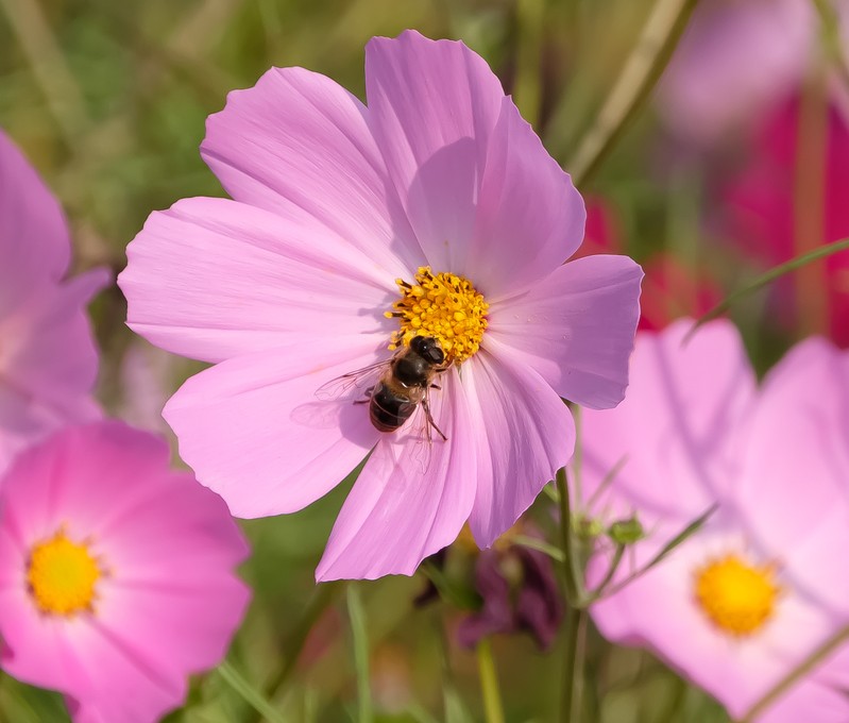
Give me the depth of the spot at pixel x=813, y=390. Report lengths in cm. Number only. 28.3
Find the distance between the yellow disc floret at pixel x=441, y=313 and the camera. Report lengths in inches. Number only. 9.3
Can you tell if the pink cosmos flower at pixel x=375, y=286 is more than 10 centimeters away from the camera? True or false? true
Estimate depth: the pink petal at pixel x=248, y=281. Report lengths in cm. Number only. 22.8
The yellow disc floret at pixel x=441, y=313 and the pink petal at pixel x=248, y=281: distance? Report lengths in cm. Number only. 2.5
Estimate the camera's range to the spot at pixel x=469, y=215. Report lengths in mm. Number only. 228
